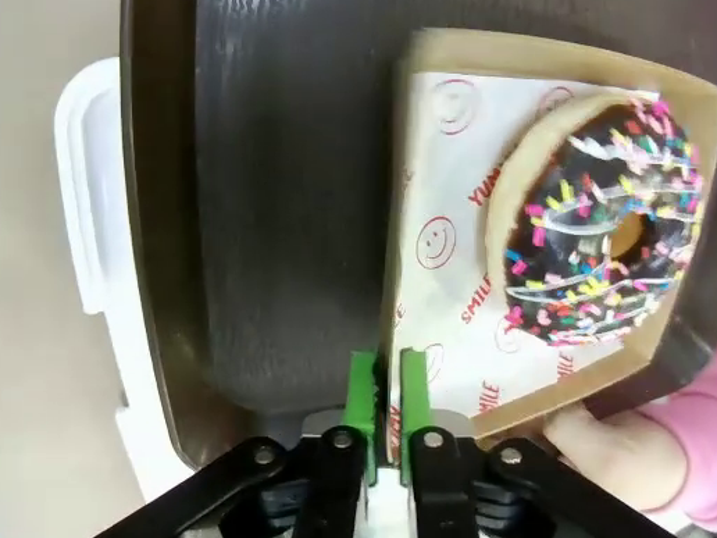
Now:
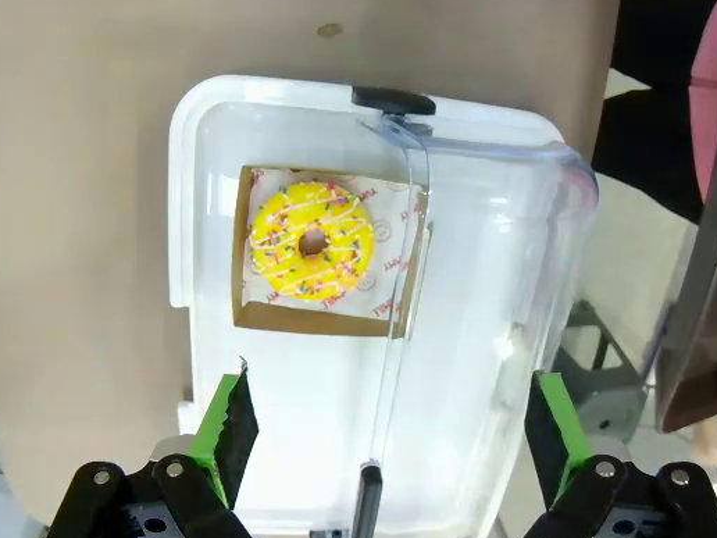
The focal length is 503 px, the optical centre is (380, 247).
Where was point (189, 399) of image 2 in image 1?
[125, 404]
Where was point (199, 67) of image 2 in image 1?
[78, 56]
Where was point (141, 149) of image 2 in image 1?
[31, 153]
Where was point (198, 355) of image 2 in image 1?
[124, 359]
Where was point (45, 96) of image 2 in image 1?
out of view
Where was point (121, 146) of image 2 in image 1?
[12, 154]
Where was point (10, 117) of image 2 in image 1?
out of view
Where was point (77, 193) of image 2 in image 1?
out of view
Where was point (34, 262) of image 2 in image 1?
out of view
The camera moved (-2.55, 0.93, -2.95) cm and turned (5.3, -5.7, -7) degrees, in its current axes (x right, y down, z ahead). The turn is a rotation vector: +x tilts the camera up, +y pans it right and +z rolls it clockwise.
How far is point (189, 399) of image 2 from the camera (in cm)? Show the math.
In image 1: (125, 404)
Lens distortion: too large to triangulate
Depth ≈ 43.5 cm
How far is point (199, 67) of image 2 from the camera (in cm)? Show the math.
In image 1: (78, 56)
Lens distortion: too large to triangulate
Depth ≈ 33.9 cm
